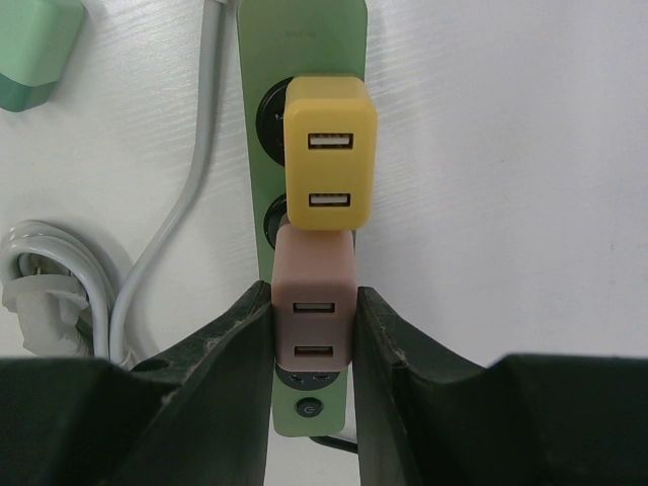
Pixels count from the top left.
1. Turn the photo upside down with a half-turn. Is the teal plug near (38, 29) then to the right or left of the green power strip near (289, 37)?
right
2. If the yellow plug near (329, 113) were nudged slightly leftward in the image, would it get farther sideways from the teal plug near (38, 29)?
no
